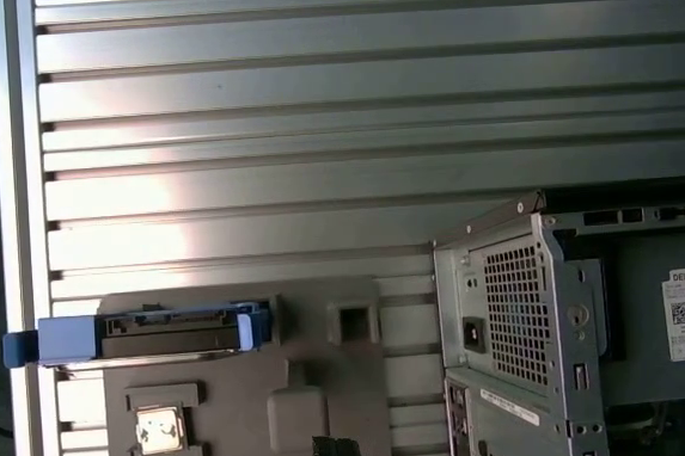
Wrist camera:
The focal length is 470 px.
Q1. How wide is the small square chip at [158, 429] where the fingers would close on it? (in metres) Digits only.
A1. 0.036

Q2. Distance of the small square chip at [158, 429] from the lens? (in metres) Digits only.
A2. 0.352

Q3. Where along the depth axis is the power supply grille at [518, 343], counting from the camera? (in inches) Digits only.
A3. 10.7

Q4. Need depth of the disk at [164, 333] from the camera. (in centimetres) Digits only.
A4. 21.9

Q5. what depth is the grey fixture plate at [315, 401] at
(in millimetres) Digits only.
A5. 229

